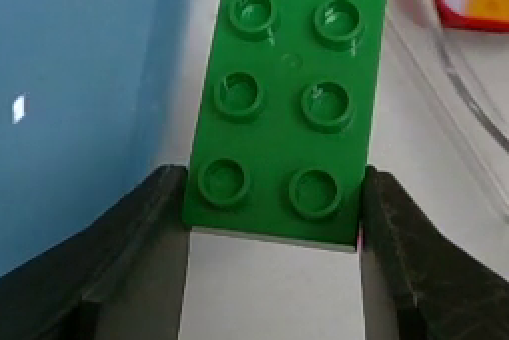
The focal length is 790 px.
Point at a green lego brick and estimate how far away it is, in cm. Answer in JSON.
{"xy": [286, 79], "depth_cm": 14.4}
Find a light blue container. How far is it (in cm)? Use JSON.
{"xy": [16, 73], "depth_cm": 26.4}
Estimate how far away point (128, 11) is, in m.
0.27
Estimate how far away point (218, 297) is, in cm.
29.4
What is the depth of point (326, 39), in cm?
14.4
